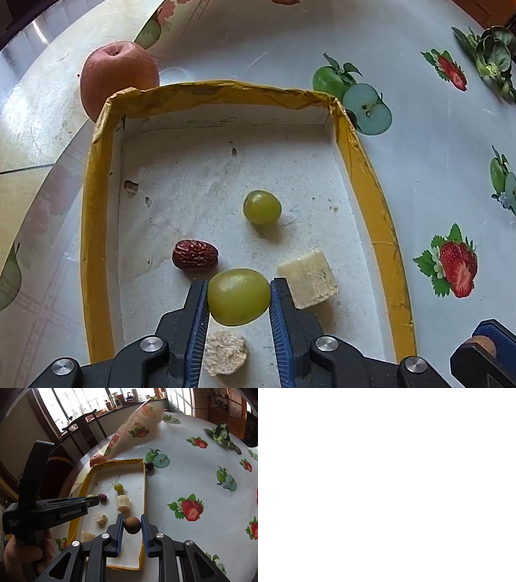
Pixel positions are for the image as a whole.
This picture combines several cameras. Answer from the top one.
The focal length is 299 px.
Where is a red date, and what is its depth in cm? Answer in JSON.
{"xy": [195, 254], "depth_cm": 18.5}
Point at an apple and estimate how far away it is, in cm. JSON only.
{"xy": [118, 77], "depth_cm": 19.3}
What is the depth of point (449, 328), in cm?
20.2
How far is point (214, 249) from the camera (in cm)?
19.2
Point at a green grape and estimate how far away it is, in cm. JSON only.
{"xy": [238, 296], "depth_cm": 10.7}
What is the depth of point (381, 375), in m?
0.06
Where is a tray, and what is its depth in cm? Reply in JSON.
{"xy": [374, 203], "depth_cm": 20.0}
